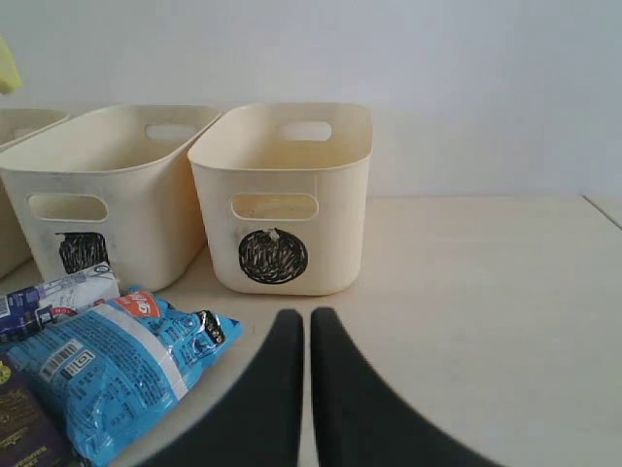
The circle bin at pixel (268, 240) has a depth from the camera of 17.8 inches.
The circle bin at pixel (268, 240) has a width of 6.2 inches.
